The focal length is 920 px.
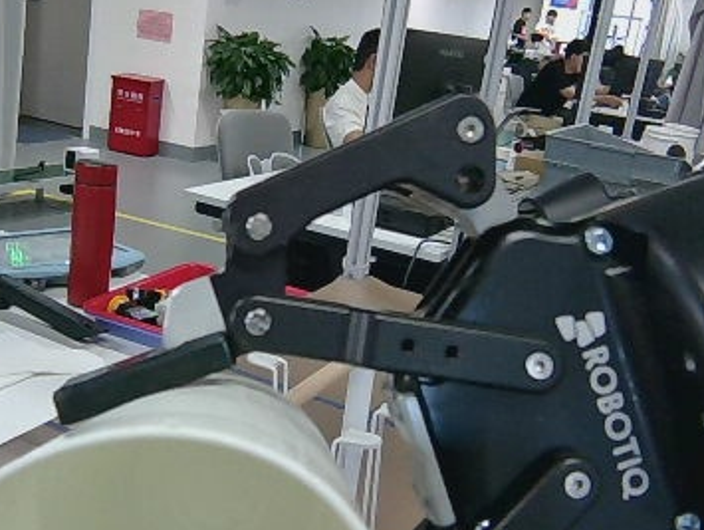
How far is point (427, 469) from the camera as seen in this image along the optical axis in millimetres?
195

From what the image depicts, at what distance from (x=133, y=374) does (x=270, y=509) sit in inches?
1.83

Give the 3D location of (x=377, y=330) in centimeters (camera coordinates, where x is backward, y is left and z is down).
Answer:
(-18.7, -0.5, 1.3)

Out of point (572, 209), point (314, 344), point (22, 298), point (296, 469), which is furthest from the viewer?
point (22, 298)

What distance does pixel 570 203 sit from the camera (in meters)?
0.212

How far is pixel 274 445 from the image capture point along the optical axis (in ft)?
0.516

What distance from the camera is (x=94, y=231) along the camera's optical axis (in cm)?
134.6

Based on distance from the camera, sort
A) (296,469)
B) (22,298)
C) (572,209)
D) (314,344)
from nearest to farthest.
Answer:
1. (296,469)
2. (314,344)
3. (572,209)
4. (22,298)

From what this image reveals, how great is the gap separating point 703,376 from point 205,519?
109mm

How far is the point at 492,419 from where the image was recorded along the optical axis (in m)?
0.195

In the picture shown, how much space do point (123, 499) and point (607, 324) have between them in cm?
11.0

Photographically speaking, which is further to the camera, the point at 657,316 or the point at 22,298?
the point at 22,298

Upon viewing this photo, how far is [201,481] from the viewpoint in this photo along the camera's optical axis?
0.203 metres

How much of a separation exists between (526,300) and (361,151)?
0.047 metres

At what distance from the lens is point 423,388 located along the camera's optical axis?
193 mm

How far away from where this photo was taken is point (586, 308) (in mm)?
197

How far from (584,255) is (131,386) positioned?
98 millimetres

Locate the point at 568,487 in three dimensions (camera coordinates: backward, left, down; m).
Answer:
(-0.192, -0.044, 0.045)

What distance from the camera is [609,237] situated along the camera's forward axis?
0.653 feet

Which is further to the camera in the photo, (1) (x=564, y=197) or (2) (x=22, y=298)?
(2) (x=22, y=298)

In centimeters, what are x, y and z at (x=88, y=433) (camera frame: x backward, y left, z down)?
(-16.1, 4.7, 3.0)

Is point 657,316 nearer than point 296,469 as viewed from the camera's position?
No
